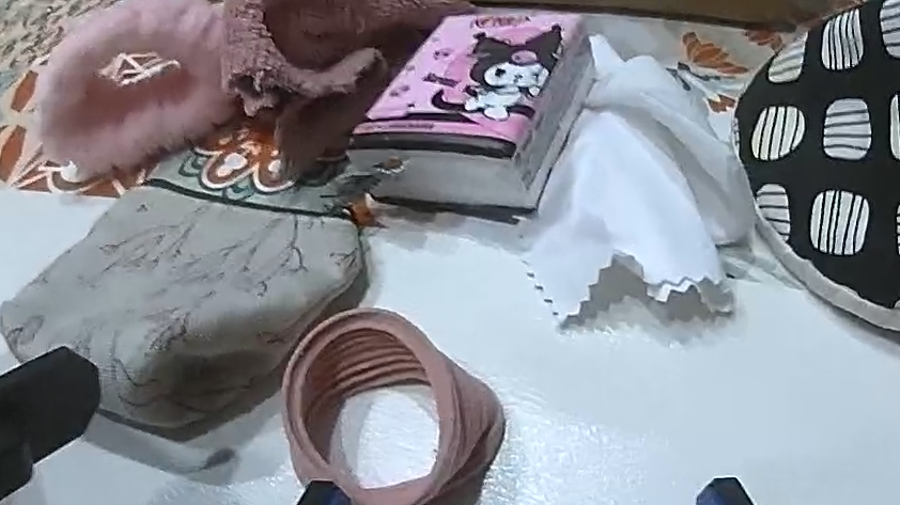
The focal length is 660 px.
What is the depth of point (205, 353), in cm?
13.8
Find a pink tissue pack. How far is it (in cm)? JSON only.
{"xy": [469, 127], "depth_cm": 16.6}
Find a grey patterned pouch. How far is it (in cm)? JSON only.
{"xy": [179, 296], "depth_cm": 14.8}
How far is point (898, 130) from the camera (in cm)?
13.2
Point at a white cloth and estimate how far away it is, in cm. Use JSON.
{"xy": [648, 190], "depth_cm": 17.0}
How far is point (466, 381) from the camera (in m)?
0.144
